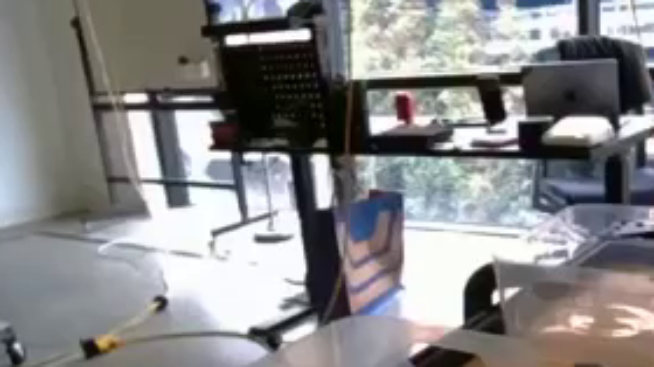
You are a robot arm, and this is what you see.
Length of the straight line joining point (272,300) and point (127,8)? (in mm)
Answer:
1951 millimetres
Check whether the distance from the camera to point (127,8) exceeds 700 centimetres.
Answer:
no
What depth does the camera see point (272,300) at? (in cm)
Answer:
342 centimetres
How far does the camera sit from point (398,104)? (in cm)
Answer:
305 centimetres
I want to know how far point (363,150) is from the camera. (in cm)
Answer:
248 centimetres
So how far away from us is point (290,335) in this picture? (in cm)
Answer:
298 centimetres
